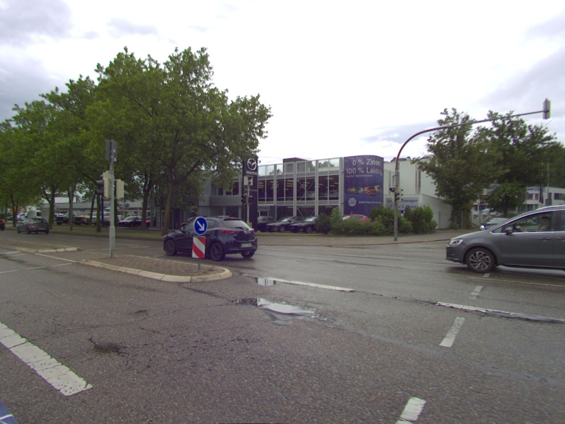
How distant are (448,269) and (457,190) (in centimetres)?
2537

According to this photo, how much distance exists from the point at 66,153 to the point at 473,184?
34698mm

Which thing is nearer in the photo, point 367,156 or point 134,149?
point 134,149

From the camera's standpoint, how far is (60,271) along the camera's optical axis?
30.3 feet

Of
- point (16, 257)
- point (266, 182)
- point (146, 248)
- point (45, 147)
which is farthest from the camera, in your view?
point (266, 182)

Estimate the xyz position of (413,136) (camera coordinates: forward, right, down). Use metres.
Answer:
(20.60, 7.38, -4.14)

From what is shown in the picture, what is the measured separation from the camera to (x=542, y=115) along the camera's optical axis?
17.2 m

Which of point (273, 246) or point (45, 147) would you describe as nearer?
point (273, 246)

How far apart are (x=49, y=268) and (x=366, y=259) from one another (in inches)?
401

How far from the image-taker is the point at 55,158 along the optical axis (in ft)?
77.8

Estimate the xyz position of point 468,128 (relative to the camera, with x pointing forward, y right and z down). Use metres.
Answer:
(32.54, 16.41, -7.23)

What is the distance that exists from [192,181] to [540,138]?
36.6m

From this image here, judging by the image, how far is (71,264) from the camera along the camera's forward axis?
411 inches

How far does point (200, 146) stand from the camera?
75.5 feet

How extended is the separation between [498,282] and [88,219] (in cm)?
4747

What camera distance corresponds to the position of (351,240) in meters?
21.8

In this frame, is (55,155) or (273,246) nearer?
(273,246)

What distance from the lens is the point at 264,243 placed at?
11226 mm

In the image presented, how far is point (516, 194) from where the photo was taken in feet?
139

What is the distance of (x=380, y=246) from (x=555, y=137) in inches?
1255

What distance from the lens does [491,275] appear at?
31.3ft

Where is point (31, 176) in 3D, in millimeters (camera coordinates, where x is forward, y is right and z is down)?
(36261, -27175, -3744)

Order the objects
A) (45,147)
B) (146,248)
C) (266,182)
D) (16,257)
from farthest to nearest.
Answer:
(266,182), (45,147), (146,248), (16,257)
